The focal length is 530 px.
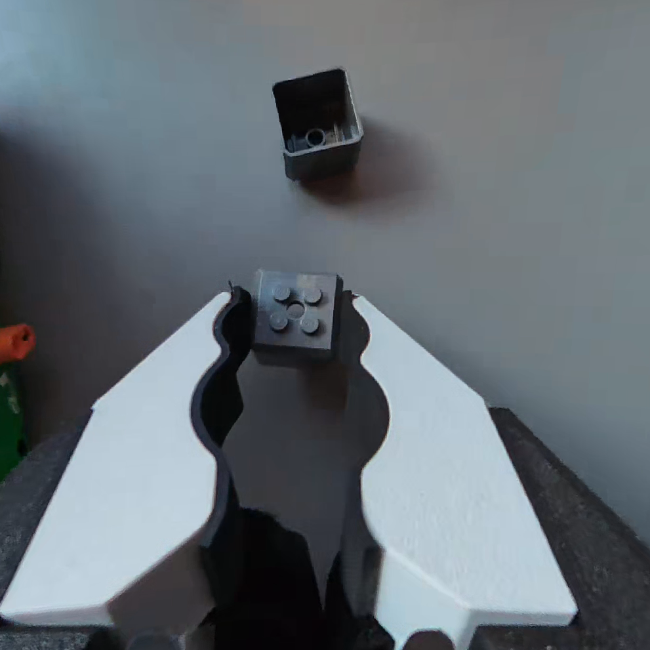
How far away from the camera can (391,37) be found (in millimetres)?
184

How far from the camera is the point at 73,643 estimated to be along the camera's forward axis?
0.056 metres

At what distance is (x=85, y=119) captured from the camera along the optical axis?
0.581 ft

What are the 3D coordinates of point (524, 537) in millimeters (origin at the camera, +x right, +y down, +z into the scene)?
(27, 30, 72)

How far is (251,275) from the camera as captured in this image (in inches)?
6.72

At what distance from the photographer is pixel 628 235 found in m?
0.176

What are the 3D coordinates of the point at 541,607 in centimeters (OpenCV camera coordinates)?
(2.6, 3.5, 6.3)

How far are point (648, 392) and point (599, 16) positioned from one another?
4.90 inches

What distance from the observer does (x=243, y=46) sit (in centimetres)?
18.2

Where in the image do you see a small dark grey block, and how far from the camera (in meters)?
(296, 315), 0.139 meters

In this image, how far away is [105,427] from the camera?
0.088 m

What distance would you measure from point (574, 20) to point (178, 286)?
15.7 cm

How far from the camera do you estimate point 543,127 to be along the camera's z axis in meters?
0.181
